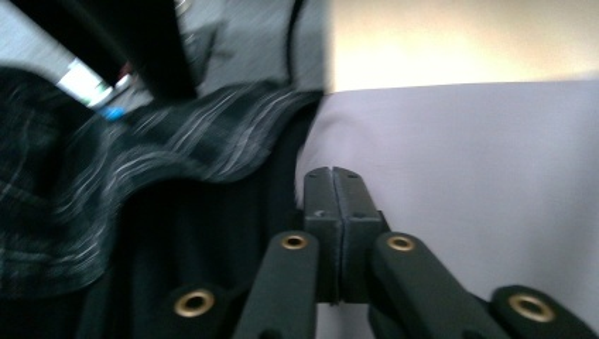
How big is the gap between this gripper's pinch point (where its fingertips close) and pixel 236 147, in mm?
101

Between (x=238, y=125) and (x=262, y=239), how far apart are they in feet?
0.256

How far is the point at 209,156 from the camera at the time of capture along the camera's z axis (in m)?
0.199

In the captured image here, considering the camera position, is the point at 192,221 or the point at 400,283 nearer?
the point at 400,283

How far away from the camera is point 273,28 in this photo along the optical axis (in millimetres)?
1203

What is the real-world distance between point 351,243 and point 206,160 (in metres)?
0.143

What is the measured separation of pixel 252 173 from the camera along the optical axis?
19.8 cm

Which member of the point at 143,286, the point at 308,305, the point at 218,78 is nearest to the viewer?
the point at 308,305

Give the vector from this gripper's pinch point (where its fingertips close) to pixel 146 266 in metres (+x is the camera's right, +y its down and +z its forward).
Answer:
(-0.099, 0.051, 0.068)

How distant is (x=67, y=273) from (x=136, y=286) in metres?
0.041

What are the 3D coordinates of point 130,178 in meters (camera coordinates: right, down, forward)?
(-0.098, 0.005, 0.178)

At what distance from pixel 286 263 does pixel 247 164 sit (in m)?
0.139

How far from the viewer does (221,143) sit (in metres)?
0.201

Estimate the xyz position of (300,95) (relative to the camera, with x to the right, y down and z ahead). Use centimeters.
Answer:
(0.1, -5.1, 21.0)

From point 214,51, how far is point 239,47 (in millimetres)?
106

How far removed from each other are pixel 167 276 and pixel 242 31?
1.226m

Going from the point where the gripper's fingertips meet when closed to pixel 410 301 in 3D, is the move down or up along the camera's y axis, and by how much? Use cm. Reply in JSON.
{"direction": "down", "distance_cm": 1.7}

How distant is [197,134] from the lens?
0.679 feet

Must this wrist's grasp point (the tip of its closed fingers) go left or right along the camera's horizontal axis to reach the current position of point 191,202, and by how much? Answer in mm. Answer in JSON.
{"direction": "left", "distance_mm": 78}

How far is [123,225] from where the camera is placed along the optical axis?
0.612 ft

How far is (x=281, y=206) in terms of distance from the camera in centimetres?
18.4

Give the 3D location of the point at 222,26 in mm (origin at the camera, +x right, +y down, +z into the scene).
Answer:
(-317, -593, 1267)

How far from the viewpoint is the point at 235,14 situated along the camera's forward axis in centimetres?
128.3

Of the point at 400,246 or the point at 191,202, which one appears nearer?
the point at 400,246

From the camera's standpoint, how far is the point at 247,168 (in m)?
0.196

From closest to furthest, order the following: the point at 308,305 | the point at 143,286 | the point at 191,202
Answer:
the point at 308,305 < the point at 143,286 < the point at 191,202

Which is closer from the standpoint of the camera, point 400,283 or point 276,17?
point 400,283
